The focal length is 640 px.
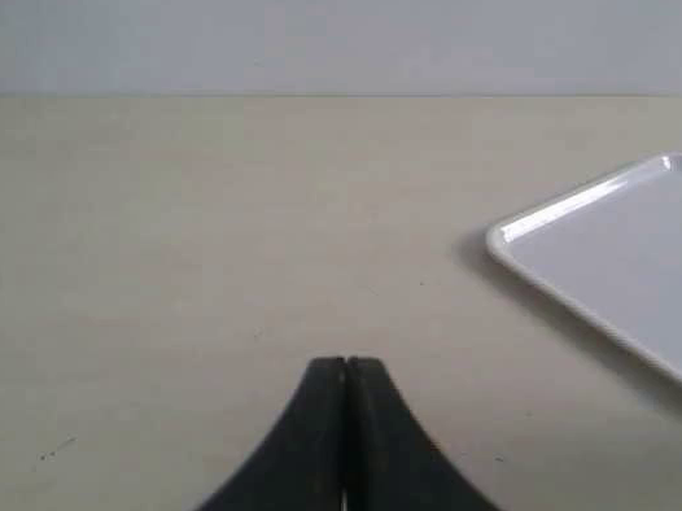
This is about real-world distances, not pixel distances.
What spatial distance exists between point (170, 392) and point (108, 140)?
329 mm

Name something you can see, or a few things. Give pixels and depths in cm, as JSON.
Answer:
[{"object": "white tray", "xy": [659, 273], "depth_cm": 45.1}]

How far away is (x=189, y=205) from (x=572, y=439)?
328 mm

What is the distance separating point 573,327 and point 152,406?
0.26m

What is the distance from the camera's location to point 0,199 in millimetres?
514

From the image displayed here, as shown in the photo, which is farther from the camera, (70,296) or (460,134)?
(460,134)

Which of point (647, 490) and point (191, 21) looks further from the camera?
point (191, 21)

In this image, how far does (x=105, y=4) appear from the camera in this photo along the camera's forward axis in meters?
0.63

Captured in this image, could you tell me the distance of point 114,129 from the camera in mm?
621

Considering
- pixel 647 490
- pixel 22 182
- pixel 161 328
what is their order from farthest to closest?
pixel 22 182, pixel 161 328, pixel 647 490

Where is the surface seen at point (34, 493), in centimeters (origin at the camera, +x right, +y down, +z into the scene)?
(-14.4, 11.2, 30.7)

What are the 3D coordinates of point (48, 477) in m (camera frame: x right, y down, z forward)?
(-0.140, 0.107, 0.314)

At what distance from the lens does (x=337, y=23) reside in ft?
2.15

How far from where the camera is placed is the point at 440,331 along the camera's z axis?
39.9 cm

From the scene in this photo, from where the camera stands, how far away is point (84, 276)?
17.20 inches

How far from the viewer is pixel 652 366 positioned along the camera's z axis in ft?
1.23

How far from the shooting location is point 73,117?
637 mm
